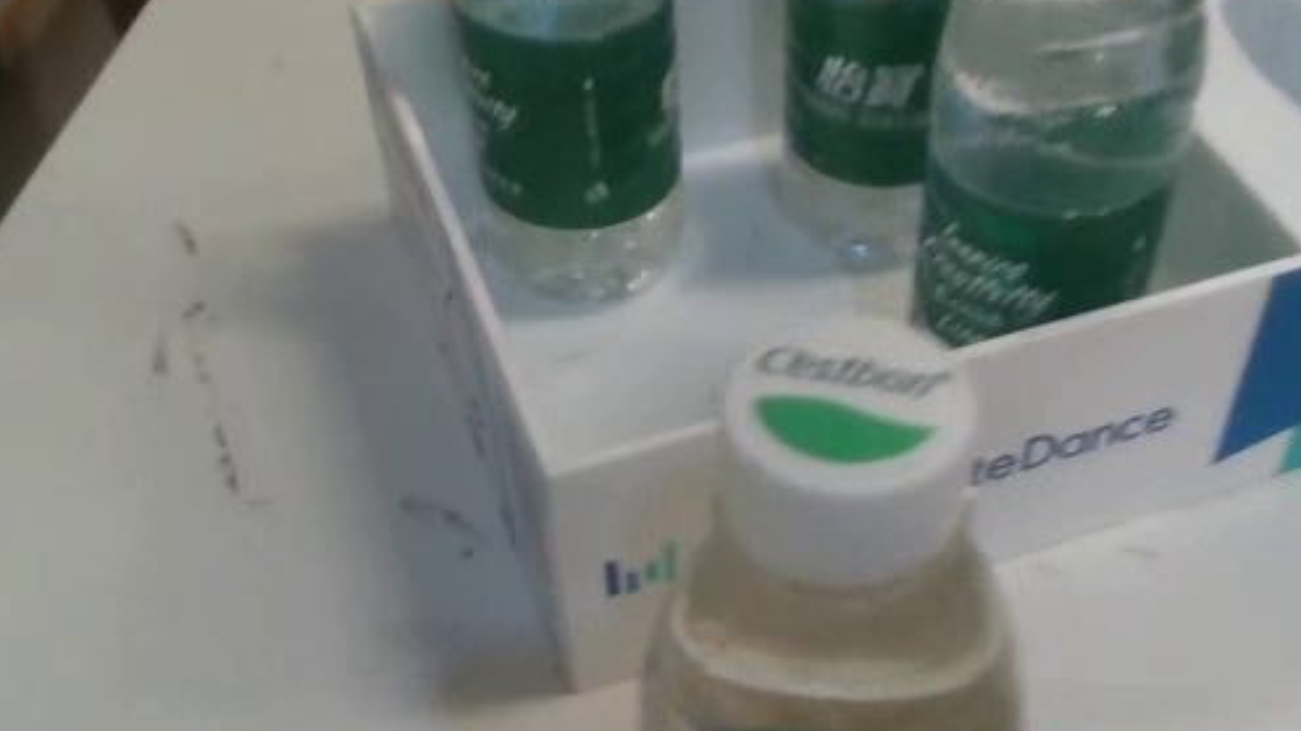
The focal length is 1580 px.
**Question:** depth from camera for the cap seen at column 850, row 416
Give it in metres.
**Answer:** 0.189

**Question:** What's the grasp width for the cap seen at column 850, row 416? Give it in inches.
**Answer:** 1.1

